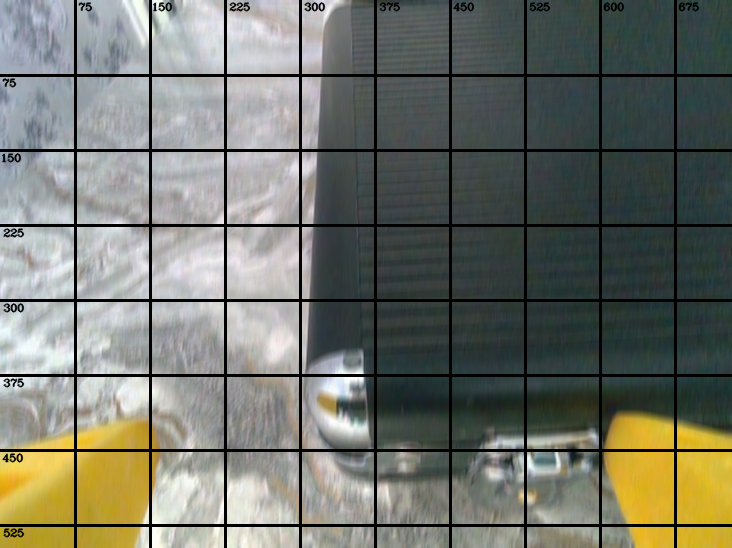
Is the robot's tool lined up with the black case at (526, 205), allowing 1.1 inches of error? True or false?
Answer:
false
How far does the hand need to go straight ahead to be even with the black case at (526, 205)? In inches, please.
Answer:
Roughly 2.0 inches.
